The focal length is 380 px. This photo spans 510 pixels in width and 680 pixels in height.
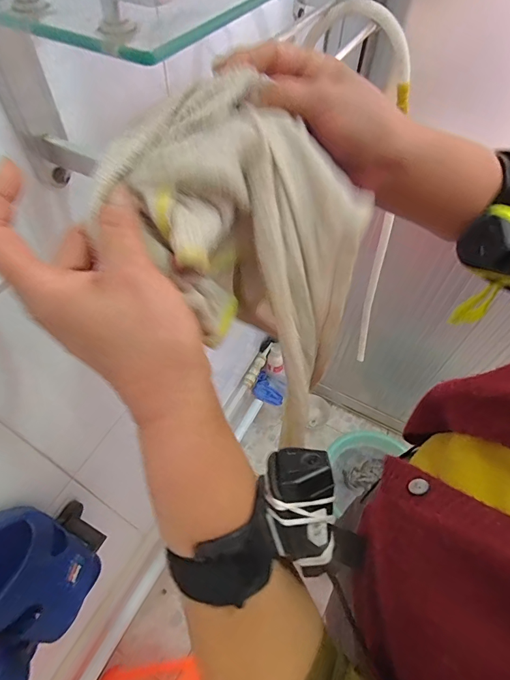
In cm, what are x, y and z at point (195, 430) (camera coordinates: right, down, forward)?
(-2.8, 4.2, 18.0)

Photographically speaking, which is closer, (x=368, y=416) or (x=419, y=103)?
(x=419, y=103)

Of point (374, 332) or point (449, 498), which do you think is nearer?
point (449, 498)

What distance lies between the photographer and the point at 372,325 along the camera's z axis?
5.080 feet

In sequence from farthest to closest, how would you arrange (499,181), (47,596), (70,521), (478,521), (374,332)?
(374,332)
(70,521)
(47,596)
(499,181)
(478,521)

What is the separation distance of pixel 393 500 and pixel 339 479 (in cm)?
104.3

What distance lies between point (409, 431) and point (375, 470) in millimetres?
962

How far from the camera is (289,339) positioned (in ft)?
0.811

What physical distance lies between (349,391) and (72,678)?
1.106 m

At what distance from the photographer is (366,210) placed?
22.8 cm

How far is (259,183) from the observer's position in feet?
0.724

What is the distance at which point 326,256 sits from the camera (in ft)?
0.775

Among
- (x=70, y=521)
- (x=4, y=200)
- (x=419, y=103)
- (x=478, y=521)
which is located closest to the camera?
(x=4, y=200)

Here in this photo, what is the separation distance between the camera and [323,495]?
0.695ft

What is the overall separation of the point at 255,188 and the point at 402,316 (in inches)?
55.66

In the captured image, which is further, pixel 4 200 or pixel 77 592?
pixel 77 592

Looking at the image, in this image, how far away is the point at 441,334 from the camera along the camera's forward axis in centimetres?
150.5

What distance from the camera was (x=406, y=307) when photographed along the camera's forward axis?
4.885 ft

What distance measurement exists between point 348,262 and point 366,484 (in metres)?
1.159

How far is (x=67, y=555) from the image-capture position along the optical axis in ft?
1.417

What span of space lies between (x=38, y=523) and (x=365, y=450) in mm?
1079

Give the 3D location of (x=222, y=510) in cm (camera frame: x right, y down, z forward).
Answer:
(-1.6, 8.5, 19.1)

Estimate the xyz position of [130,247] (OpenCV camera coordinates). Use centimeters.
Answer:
(-5.8, -4.3, 18.0)
